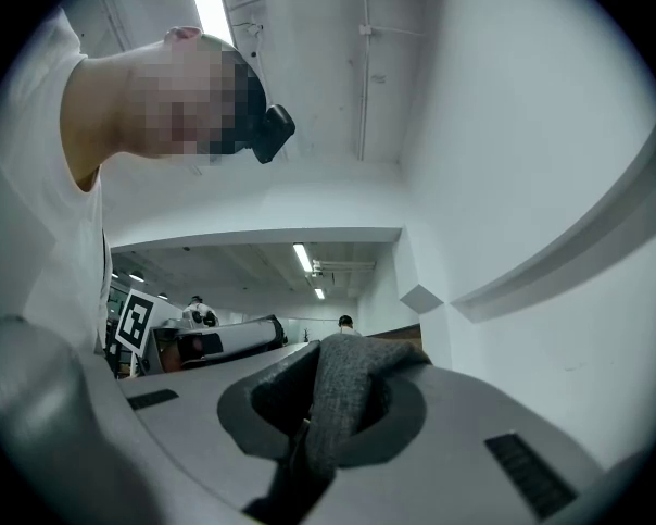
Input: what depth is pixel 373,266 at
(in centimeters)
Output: 376.3
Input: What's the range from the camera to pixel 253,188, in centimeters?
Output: 183.0
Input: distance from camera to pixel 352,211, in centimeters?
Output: 149.4
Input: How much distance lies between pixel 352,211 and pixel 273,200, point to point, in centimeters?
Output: 87.1
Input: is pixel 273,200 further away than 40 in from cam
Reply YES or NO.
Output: YES.
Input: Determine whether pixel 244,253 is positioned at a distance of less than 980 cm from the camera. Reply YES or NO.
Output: YES.
